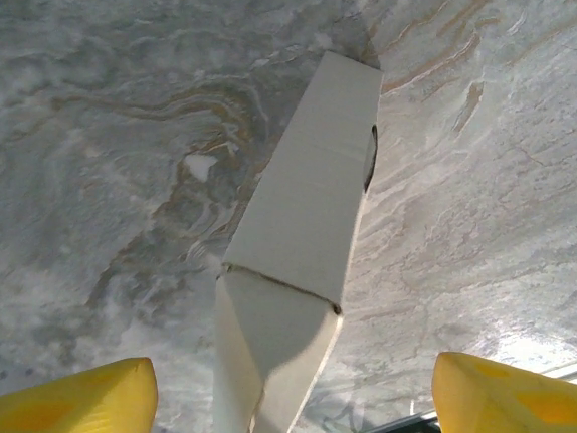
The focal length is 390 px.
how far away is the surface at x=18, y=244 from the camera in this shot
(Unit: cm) around 34.8 centimetres
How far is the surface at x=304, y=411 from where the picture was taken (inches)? around 17.3 inches
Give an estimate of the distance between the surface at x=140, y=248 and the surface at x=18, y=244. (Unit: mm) around 130 millimetres
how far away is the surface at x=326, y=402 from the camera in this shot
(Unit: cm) around 41.2 centimetres
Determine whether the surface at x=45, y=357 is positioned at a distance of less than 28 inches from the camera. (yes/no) yes
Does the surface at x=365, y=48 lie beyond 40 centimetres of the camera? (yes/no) no
